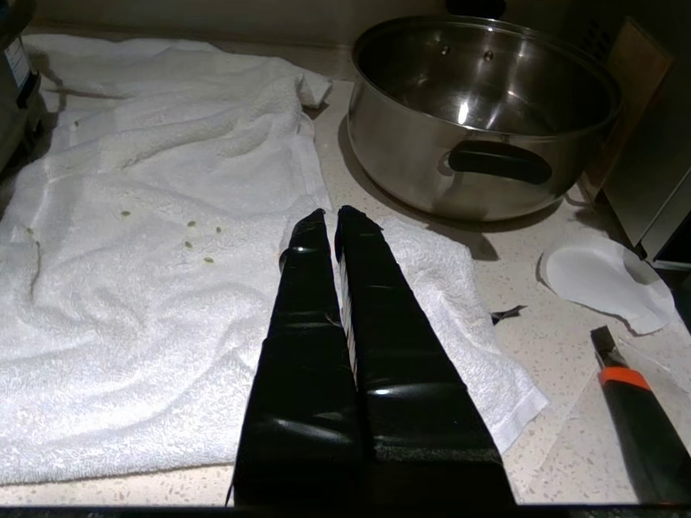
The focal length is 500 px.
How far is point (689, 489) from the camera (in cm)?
30.3
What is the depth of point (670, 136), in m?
0.420
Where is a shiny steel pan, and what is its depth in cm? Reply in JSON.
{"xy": [483, 112], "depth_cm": 57.6}
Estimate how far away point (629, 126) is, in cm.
47.3
